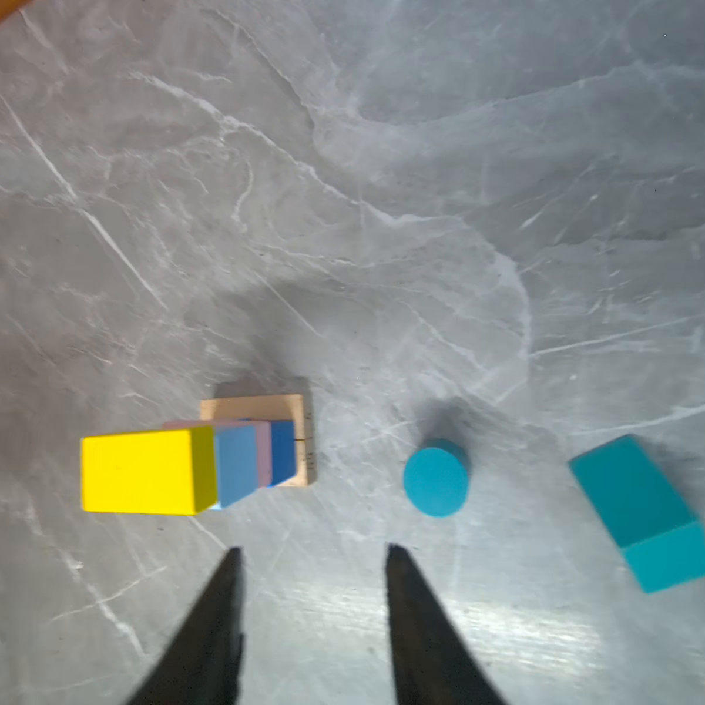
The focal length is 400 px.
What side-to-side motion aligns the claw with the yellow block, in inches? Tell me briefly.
Roughly 2.6 inches left for the yellow block.
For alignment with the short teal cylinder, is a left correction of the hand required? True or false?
false
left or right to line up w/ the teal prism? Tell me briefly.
right
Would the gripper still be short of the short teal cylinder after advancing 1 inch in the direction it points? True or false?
true
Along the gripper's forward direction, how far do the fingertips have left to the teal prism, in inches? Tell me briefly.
Still 2.1 inches.
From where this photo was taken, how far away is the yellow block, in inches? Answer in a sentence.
It's roughly 6.2 inches from the lens.
